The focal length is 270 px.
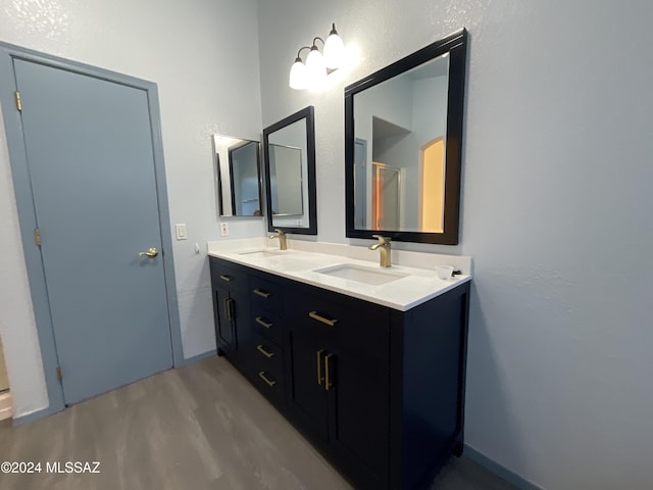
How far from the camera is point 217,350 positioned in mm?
2305

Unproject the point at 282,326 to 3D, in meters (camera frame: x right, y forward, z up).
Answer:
(-0.24, 1.44, -0.43)

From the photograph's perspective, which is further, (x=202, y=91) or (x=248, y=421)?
(x=202, y=91)

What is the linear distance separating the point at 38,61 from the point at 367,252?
2148 millimetres

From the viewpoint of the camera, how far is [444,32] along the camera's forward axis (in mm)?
1196

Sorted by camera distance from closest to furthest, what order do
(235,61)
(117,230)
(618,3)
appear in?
(618,3) → (117,230) → (235,61)

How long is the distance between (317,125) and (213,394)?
77.1 inches

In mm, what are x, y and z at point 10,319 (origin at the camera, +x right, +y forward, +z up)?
(-1780, 1512, -417)

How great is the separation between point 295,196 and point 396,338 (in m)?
1.49

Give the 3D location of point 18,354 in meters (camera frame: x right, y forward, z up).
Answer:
(-1.77, 1.55, -0.63)

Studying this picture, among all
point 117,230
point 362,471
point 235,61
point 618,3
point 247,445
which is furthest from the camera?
point 235,61

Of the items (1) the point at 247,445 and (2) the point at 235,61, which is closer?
(1) the point at 247,445

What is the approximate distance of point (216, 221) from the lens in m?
2.23

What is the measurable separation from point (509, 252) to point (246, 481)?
1514mm

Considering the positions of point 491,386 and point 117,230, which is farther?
point 117,230

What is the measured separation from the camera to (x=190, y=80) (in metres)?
2.02

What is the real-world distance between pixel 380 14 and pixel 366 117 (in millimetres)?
496

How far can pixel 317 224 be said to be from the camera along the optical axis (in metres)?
1.98

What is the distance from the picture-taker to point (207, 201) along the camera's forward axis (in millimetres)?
2172

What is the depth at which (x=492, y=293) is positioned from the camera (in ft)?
3.82

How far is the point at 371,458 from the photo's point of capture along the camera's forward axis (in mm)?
1051

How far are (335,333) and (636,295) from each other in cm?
100

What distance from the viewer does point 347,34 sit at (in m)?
1.59
